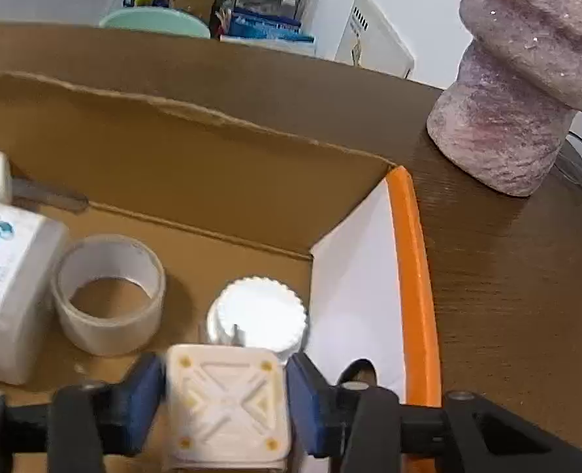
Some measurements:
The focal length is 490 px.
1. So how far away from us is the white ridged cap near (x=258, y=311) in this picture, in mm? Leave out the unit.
195
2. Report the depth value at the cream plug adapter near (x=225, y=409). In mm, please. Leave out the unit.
144
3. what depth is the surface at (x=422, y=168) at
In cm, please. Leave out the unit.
33.9
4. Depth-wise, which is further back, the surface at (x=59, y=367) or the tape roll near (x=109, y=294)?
tape roll near (x=109, y=294)
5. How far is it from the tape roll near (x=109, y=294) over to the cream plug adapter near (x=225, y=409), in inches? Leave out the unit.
3.2
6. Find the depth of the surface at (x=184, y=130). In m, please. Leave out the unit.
0.193
